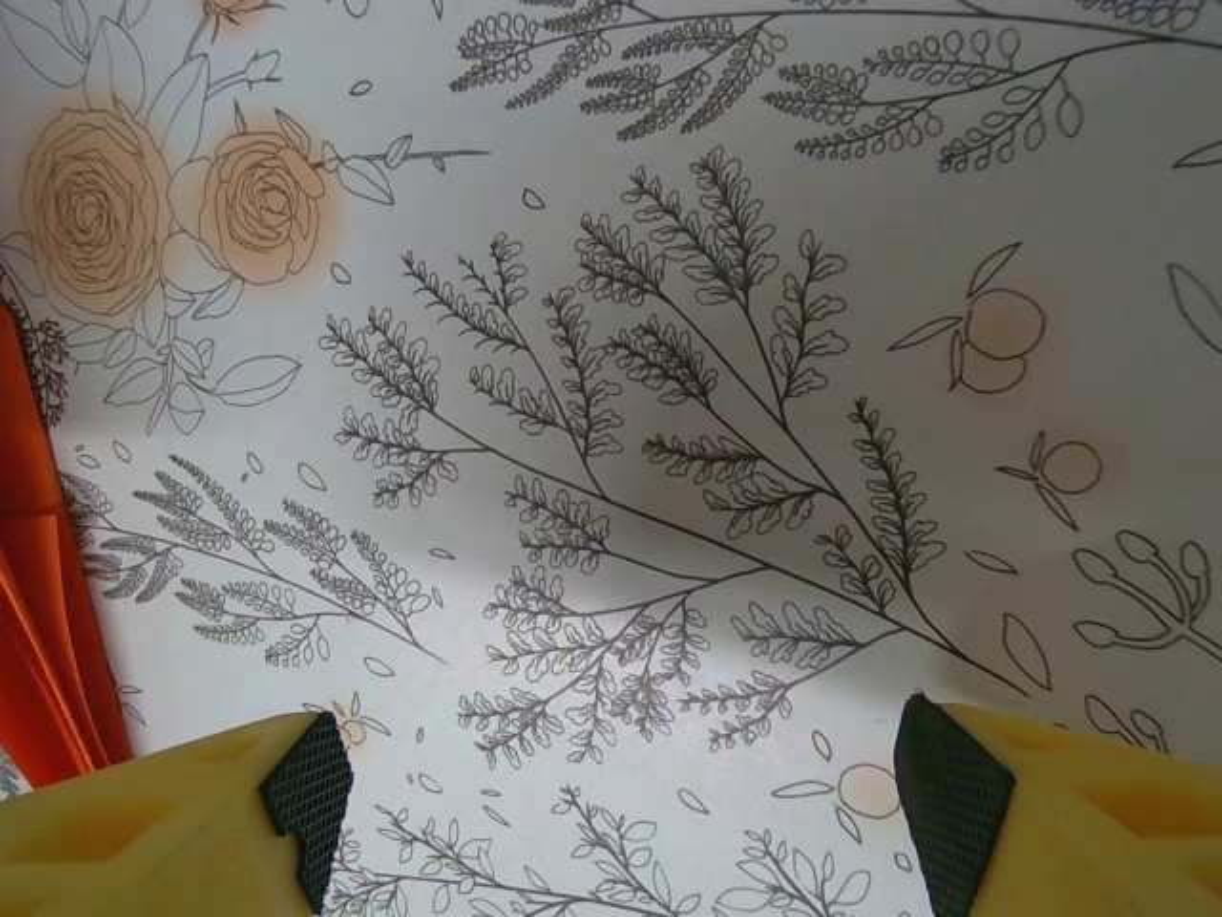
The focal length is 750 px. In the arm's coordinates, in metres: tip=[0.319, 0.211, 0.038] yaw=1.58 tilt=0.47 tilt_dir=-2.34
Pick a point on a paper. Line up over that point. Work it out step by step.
Paper: pixel (583, 396)
Going straight down, the gripper lands at: (679, 665)
Offset right in the image ≈ -0.014 m
Offset up in the image ≈ 0.042 m
Image right, in the arm's axes = (cos(yaw), sin(yaw)) = (cos(1.58), sin(1.58)) = (-0.009, 1.000)
Image up, in the arm's axes = (-sin(yaw), cos(yaw)) = (-1.000, -0.009)
Move = offset right × image right + offset up × image up = -0.014 × (-0.009, 1.000) + 0.042 × (-1.000, -0.009) = (-0.042, -0.014) m
Goal = tip + move = (0.319, 0.211) + (-0.042, -0.014) = (0.277, 0.197) m
Distance to move = √((-0.042)² + (-0.014)²) = 0.044 m
Already lined up (within 0.02 m)? 0.044 ≥ 0.02, so no
